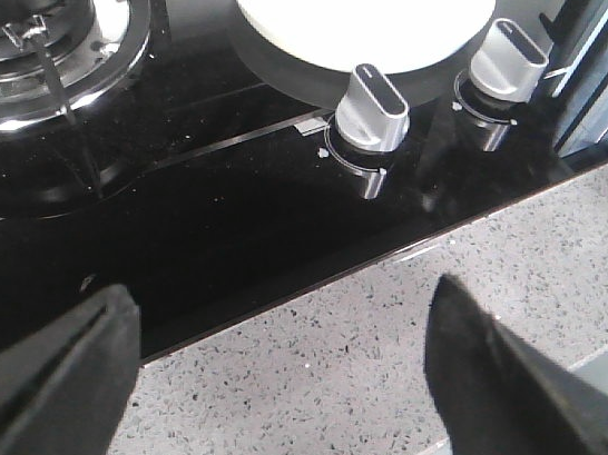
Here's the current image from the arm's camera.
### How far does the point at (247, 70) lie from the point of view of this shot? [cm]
33.9

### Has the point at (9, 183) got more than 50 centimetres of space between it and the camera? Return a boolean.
False

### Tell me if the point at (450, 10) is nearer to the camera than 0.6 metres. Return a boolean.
True

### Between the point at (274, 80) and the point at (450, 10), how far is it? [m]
0.130

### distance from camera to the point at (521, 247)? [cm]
28.7

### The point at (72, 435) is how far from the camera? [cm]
8.7

